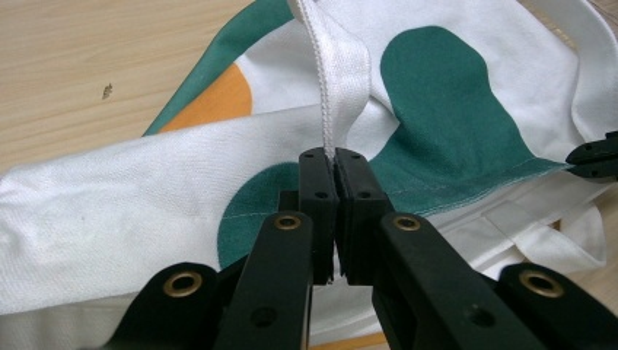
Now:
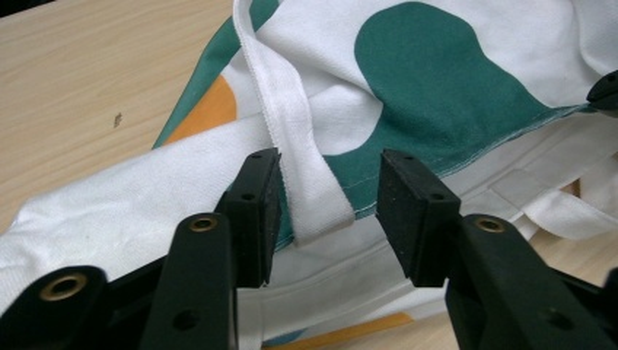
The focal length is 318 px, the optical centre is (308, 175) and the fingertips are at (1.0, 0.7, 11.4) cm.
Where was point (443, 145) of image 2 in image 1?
[444, 172]
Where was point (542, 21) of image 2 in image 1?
[547, 68]
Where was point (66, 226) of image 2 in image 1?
[58, 203]
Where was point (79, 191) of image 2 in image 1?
[77, 166]
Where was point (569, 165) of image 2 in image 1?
[555, 203]
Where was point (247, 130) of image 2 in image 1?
[269, 126]
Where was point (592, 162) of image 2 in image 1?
[574, 204]
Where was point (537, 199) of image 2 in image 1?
[525, 231]
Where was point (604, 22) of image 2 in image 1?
[599, 87]
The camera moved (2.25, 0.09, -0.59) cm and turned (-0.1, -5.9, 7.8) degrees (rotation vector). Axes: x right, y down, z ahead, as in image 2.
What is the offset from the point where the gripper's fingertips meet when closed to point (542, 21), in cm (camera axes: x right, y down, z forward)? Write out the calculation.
Match in image 1: (547, 68)
Lens distortion: small
Without the rotation = (547, 68) rotated by (0.1, 5.9, -7.8) degrees = (584, 21)
Parallax in x = 584 - 542 = 42 px
Pixels from centre = 584 - 308 = 276 px
Depth = (focal length × move right - pixels from centre × move ahead) / parallax = (318 × 2.25 - 276 × (-0.59)) / 42 = (715.5 - (-162.84)) / 42 = 878.34 / 42 = 20.9 cm
Right of the camera ≈ 15.6 cm
Down from the camera ≈ -10.3 cm
From the fingertips = (right, down, depth) - fingertips = (15.6, -10.3, 20.9) - (1.0, 0.7, 11.4) = (14.6, -11.0, 9.5) cm
If I closed now, would that point be between the fingertips? no
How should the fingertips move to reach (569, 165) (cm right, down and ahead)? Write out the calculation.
Match in image 1: (555, 203)
Lens distortion: small
Without the rotation = (555, 203) rotated by (0.1, 5.9, -7.8) degrees = (614, 166)
Parallax in x = 614 - 569 = 45 px
Pixels from centre = 614 - 308 = 306 px
Depth = (focal length × move right - pixels from centre × move ahead) / parallax = (318 × 2.25 - 306 × (-0.59)) / 45 = (715.5 - (-180.54)) / 45 = 896.04 / 45 = 19.9 cm
Right of the camera ≈ 16.5 cm
Down from the camera ≈ -0.6 cm
From the fingertips = (right, down, depth) - fingertips = (16.5, -0.6, 19.9) - (1.0, 0.7, 11.4) = (15.5, -1.3, 8.5) cm
If I closed now, would that point be between the fingertips? no
